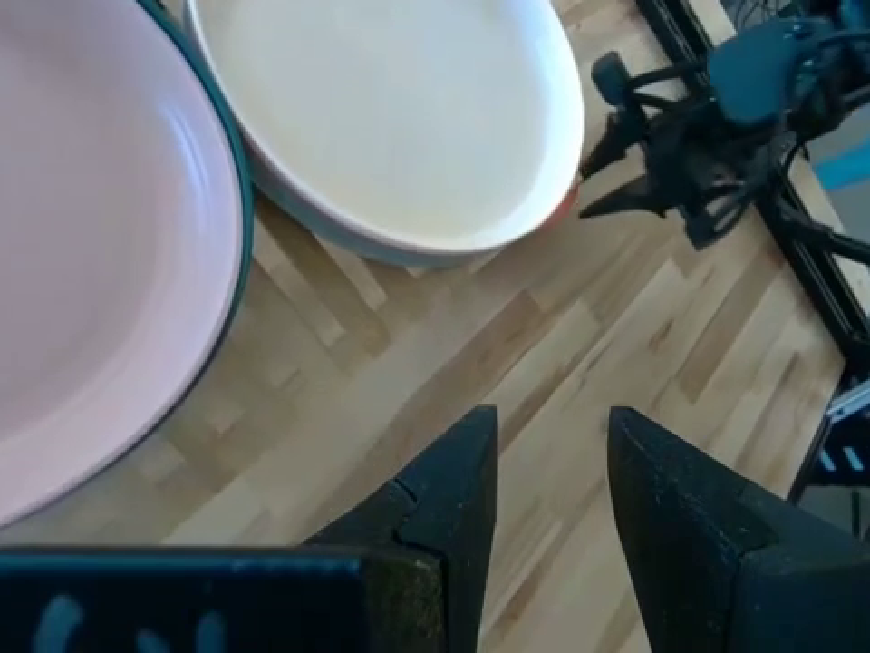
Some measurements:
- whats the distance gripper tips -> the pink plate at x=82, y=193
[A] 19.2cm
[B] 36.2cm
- A
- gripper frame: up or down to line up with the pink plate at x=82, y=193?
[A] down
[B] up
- B
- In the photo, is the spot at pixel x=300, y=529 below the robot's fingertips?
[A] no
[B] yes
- B
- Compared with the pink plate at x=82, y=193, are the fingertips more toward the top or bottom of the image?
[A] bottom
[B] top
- A
